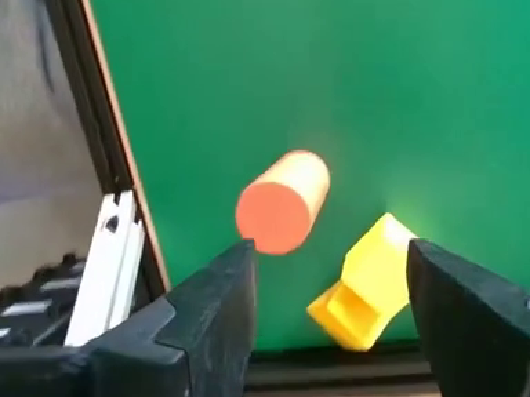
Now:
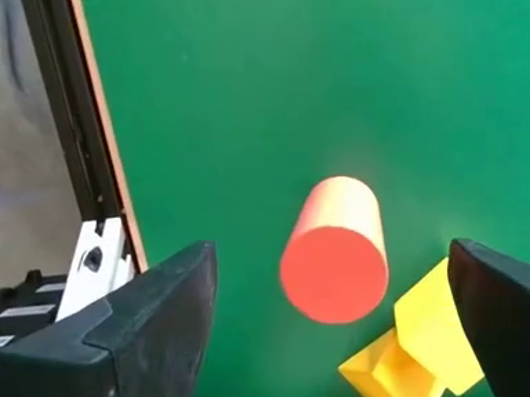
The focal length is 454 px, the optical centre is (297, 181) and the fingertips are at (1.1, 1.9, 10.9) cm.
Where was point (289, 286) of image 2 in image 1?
[241, 225]
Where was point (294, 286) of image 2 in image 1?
[245, 225]
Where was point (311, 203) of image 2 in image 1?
[271, 170]
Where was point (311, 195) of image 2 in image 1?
[275, 166]
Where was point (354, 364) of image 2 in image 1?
[315, 303]
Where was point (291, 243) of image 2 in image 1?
[243, 195]
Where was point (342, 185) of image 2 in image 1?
[300, 157]
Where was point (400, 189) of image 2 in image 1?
[349, 161]
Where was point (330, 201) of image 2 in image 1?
[283, 168]
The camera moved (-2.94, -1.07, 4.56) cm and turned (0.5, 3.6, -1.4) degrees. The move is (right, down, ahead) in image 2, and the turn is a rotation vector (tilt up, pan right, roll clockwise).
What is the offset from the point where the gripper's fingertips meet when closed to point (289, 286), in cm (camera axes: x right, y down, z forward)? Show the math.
In image 1: (241, 225)
Lens distortion: small
Without the rotation = (241, 225) rotated by (-0.5, -3.6, 1.4) degrees = (211, 228)
Disparity in x = 211 - 289 = -78 px
Pixels from centre = 211 - 297 = -86 px
Depth = (focal length * move right - pixels from centre * move ahead) / disparity = (454 * (-2.94) - (-86) * 4.56) / (-78) = (-1334.76 - (-392.16)) / (-78) = -942.6 / (-78) = 12.1 cm
Right of the camera = (x - centre x) * depth / focal length = (289 - 297) * 12.1 / 454 = -0.2 cm
Down from the camera = (y - centre y) * depth / focal length = (286 - 181) * 12.1 / 454 = 2.8 cm
From the fingertips = (right, down, depth) - fingertips = (-0.2, 2.8, 12.1) - (1.1, 1.9, 10.9) = (-1.3, 0.9, 1.2) cm
Between the fingers? maybe
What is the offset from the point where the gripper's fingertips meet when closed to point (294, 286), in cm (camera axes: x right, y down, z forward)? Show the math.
In image 1: (245, 225)
Lens distortion: small
Without the rotation = (245, 225) rotated by (-0.5, -3.6, 1.4) degrees = (215, 228)
Disparity in x = 215 - 294 = -79 px
Pixels from centre = 215 - 297 = -82 px
Depth = (focal length * move right - pixels from centre * move ahead) / disparity = (454 * (-2.94) - (-82) * 4.56) / (-79) = (-1334.76 - (-373.92)) / (-79) = -960.84 / (-79) = 12.2 cm
Right of the camera = (x - centre x) * depth / focal length = (294 - 297) * 12.2 / 454 = -0.1 cm
Down from the camera = (y - centre y) * depth / focal length = (286 - 181) * 12.2 / 454 = 2.8 cm
From the fingertips = (right, down, depth) - fingertips = (-0.1, 2.8, 12.2) - (1.1, 1.9, 10.9) = (-1.2, 0.9, 1.3) cm
Between the fingers? maybe
